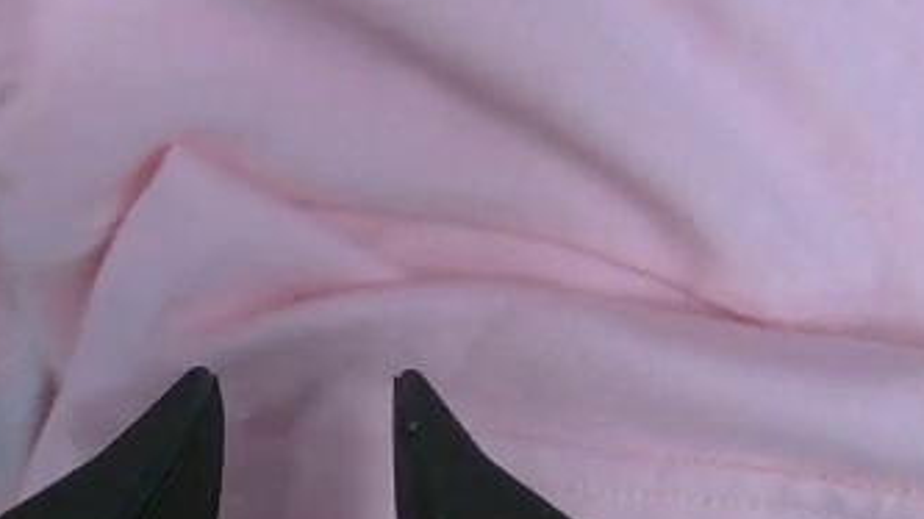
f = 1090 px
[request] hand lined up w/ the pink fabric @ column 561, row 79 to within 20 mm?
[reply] no
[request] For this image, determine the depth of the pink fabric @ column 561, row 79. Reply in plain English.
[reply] That's 170 mm.
